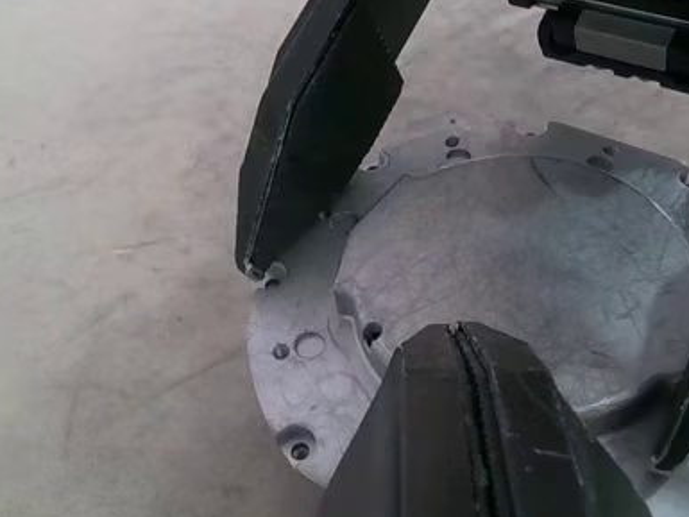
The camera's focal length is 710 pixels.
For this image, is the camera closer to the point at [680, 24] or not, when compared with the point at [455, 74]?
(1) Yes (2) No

1

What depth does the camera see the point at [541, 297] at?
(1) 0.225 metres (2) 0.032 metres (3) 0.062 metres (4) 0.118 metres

4

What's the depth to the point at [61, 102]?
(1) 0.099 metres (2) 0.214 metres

2

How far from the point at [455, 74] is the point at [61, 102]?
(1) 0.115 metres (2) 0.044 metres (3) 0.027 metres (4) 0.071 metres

1

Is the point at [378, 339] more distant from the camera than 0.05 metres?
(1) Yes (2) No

1

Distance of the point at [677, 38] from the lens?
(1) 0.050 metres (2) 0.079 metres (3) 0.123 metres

3

